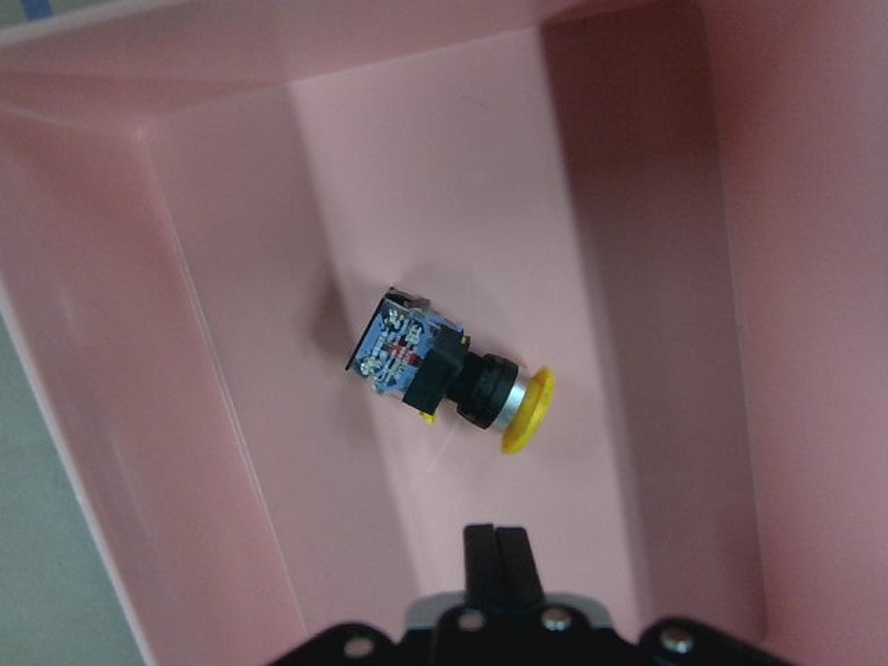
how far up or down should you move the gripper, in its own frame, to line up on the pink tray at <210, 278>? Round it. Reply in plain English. According to the wrist camera, the pink tray at <210, 278> sits relative to the claw's center line at 7 cm up.
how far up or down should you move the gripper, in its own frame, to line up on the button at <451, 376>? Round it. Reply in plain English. According to the wrist camera, the button at <451, 376> sits relative to the claw's center line at 3 cm up.
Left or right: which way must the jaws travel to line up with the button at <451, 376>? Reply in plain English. With the gripper as reference, the button at <451, 376> sits to the left.
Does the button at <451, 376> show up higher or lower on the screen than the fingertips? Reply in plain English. The button at <451, 376> is higher in the photo.
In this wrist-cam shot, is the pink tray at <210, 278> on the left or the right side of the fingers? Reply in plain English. For alignment with the pink tray at <210, 278>, the direction of travel is left.
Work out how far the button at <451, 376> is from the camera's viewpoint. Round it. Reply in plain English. The button at <451, 376> has a depth from the camera of 24 cm.
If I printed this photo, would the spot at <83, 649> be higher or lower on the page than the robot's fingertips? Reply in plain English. In the photo, the spot at <83, 649> appears lower than the robot's fingertips.
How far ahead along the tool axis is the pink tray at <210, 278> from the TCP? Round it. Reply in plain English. Depth-wise, along the approach, the pink tray at <210, 278> lies in front of the fingers by 11 cm.
